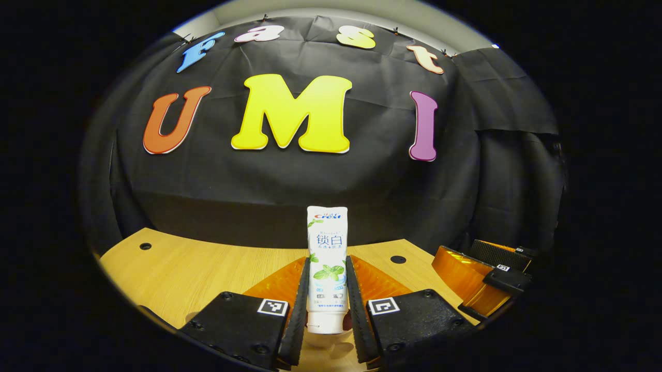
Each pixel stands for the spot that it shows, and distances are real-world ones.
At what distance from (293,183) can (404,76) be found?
0.67 m

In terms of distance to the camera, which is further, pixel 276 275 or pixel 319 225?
pixel 319 225

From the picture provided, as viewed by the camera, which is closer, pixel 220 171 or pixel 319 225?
pixel 319 225

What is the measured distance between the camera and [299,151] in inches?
17.46

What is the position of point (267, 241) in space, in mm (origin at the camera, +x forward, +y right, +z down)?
(456, -184, 178)

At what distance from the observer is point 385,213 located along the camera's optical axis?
20.94 inches

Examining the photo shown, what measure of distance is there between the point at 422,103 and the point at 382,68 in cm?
22.2

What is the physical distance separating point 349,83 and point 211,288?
751 mm

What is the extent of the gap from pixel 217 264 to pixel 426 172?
29.28 inches

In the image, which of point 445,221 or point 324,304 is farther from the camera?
point 445,221

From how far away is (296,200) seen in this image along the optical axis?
1.487ft

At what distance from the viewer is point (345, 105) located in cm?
44.7

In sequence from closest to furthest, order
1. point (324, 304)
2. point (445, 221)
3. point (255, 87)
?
point (324, 304), point (255, 87), point (445, 221)

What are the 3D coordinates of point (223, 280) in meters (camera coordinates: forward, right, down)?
(0.271, -0.241, 0.240)

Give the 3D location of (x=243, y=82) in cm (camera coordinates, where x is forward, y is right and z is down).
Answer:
(37.2, -27.0, -38.7)

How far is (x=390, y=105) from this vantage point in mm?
475

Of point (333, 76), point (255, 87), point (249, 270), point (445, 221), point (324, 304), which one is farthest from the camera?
point (445, 221)

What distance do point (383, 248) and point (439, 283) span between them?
0.25 m

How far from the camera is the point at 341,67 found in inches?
16.92

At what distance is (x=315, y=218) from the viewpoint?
130 mm

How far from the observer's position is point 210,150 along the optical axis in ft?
1.24

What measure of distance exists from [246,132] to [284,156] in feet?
0.46

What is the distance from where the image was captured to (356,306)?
61mm
